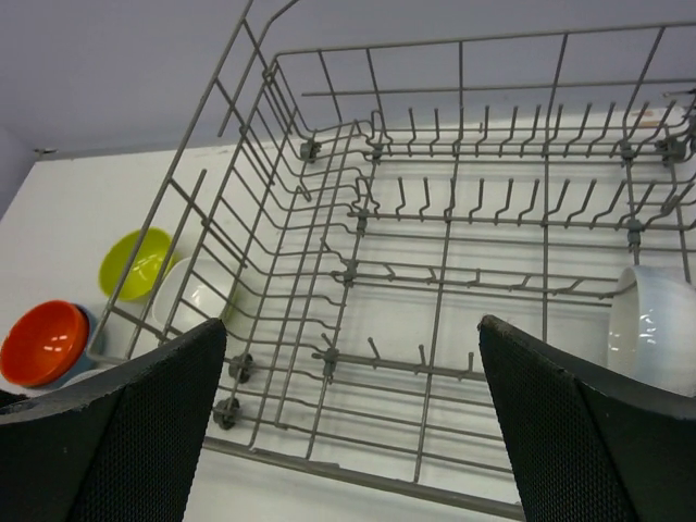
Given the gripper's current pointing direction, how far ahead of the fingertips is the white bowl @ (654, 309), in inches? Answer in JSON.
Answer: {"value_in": 3.5}
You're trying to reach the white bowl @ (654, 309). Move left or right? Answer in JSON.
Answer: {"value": "right"}
